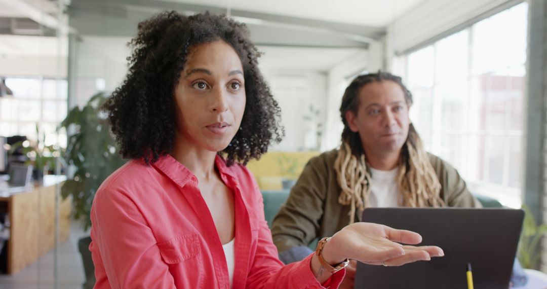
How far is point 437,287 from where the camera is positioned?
106 cm

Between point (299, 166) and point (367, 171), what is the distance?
5.69 feet

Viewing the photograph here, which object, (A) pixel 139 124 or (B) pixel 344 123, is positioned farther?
(B) pixel 344 123

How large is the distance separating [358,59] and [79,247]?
8.66 ft

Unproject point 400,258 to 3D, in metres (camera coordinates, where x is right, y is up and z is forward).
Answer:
(0.24, -0.21, 0.82)

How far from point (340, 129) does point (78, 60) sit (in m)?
2.39

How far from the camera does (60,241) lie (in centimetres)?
350

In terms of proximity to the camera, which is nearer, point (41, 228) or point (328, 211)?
point (328, 211)

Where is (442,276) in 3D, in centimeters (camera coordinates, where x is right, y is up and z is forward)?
(40, -31, 105)

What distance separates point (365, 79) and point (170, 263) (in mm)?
1226

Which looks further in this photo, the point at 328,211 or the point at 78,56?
the point at 78,56

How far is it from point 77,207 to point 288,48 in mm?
2008

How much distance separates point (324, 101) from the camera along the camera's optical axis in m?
3.64

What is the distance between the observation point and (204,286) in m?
1.00

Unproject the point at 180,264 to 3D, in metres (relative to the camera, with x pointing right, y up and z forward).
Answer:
(-0.20, -0.26, 0.96)

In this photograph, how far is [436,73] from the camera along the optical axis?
4176 mm

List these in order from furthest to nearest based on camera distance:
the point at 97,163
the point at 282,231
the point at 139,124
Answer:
the point at 97,163, the point at 282,231, the point at 139,124

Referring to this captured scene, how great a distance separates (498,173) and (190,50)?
3.26 meters

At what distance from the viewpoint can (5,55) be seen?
3.29 metres

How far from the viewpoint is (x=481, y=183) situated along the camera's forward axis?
3.78 m

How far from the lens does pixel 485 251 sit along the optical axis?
1.05m

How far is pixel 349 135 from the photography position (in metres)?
1.87

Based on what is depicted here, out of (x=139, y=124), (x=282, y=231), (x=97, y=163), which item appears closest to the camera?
(x=139, y=124)
